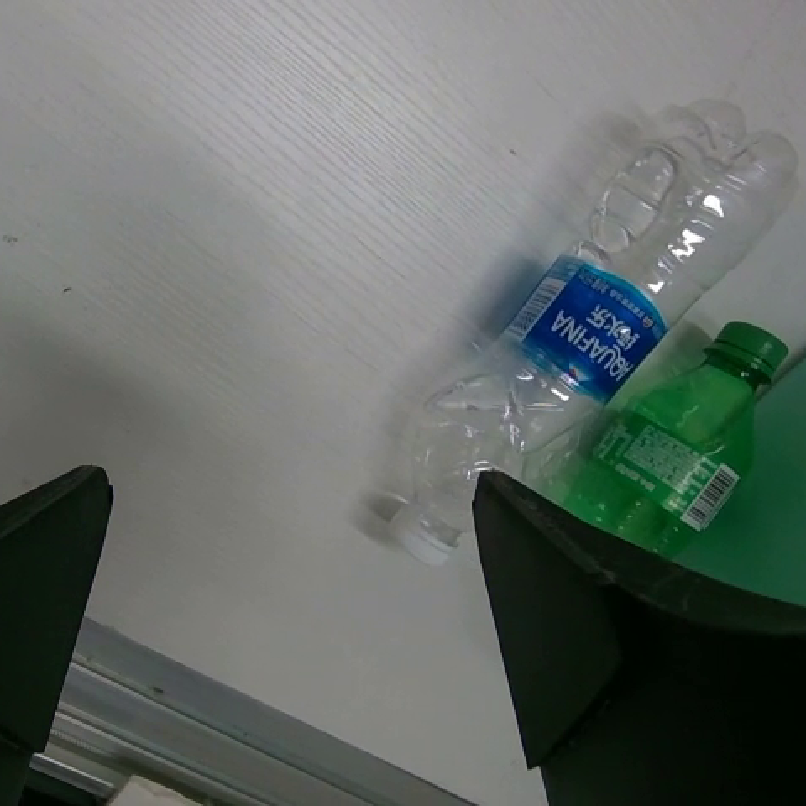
Turning the photo upside down by spinning it 180 degrees, on which side would the green bottle seen at (672, 454) appear, left or right? Answer: Left
If an object sitting exactly at the photo's centre swapped places with the green bottle seen at (672, 454), which way would that object move, left or right? Answer: Right
